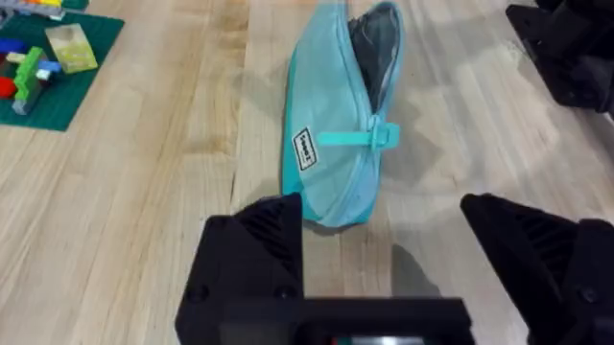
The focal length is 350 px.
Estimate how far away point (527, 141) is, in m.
0.39
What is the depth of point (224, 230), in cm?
14.8
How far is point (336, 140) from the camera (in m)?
0.22
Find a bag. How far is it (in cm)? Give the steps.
Location: (348, 53)
Edges: (336, 227), (347, 22)
Span in pixels = √((347 − 336)² + (227 − 22)²) = 205 px
Physical span ≈ 16.4 cm
Depth = focal length × physical span ÷ span in pixels = 350 × 16.4 ÷ 205 = 28.0 cm
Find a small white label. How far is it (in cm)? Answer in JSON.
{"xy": [303, 143], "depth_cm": 27.6}
